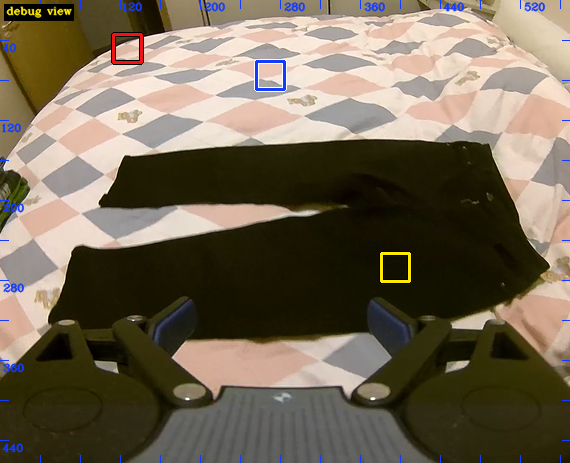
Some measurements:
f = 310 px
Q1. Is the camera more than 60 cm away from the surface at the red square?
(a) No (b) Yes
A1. b

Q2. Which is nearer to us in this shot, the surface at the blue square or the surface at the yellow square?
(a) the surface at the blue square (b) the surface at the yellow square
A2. b

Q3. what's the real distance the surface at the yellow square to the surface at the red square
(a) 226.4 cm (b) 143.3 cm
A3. b

